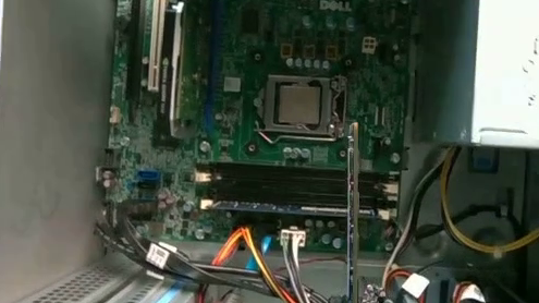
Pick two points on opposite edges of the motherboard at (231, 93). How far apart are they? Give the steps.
Actual size: about 24.6 cm
Edge pixels: (113, 82), (408, 110)
Apparent size = sqrt((408 - 113)^2 + (110 - 82)^2) = 296 px
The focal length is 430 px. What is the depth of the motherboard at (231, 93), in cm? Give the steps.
Distance = focal length * actual size / apparent size = 430 * 24.6 / 296 = 35.7 cm
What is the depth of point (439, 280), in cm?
36.5
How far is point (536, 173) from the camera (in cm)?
35.6
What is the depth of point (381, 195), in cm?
34.8
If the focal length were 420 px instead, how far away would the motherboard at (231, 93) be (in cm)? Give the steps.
Distance = focal length * actual size / apparent size = 420 * 24.6 / 296 = 34.9 cm
